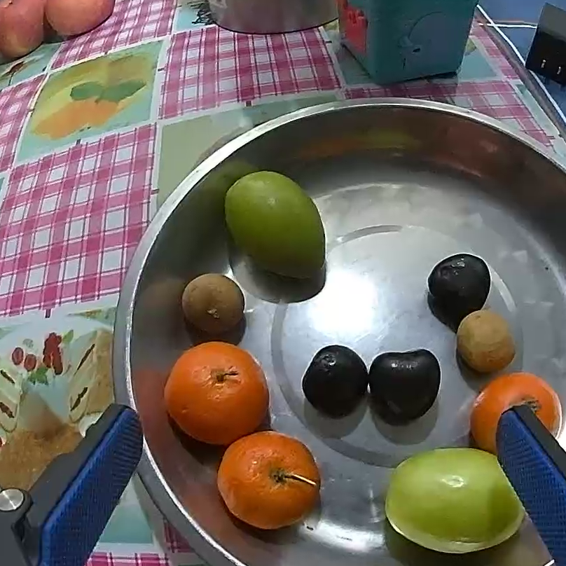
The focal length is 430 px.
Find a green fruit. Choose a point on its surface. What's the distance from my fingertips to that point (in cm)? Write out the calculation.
Where the fingertips would meet: at (319, 405), depth ~ 12.9 cm
Green fruit: at (273, 221), depth ~ 18.0 cm
Forward = object depth - fingertip depth = 18.0 - 12.9 = 5.1 cm
Right of the fingertips ~ -1.9 cm
Down from the fingertips ~ -6.4 cm
Distance = sqrt(forward**2 + right**2 + down**2) = sqrt(5.1**2 + (-1.9)**2 + (-6.4)**2) = 8.4 cm
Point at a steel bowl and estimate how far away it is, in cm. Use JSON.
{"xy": [409, 183], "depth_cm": 22.0}
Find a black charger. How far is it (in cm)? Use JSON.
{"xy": [557, 43], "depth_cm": 23.8}
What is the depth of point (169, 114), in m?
0.259
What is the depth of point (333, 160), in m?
0.217
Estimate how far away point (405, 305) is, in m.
0.194
